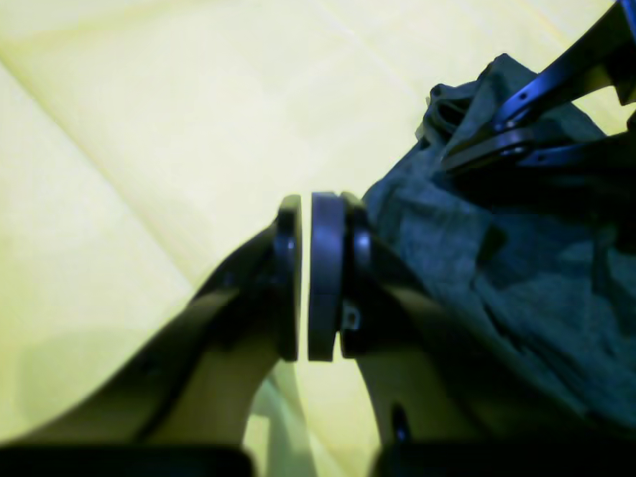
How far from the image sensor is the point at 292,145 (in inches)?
9.01

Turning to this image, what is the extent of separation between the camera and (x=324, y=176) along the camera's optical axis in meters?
0.226

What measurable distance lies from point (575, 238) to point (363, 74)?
17.8cm

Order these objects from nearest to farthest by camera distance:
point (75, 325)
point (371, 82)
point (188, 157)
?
point (75, 325), point (188, 157), point (371, 82)

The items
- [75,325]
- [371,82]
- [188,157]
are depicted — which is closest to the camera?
[75,325]

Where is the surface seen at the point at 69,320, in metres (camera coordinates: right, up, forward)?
(-0.093, -0.030, 0.144)

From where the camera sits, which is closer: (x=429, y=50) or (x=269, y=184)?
(x=269, y=184)

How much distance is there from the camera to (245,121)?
0.225m

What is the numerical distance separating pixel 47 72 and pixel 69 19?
1.76 inches

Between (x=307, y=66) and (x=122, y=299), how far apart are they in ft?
0.633

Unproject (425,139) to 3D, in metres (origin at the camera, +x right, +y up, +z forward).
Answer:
(0.071, 0.066, 0.260)

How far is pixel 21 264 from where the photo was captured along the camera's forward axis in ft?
0.485

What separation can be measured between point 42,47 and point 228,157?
0.370 feet

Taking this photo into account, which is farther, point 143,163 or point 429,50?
point 429,50

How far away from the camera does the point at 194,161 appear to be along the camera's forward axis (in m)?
0.202

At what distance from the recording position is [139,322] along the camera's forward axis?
15.1cm

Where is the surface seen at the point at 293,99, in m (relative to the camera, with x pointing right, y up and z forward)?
(-0.015, 0.087, 0.246)

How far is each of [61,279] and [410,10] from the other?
33.8 cm

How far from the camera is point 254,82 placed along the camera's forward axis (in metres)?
0.242

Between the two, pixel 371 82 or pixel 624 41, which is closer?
pixel 624 41

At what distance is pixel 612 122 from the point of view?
14.57 inches

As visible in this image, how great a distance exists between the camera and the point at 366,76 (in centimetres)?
28.2

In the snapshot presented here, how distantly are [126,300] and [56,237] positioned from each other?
0.039 meters
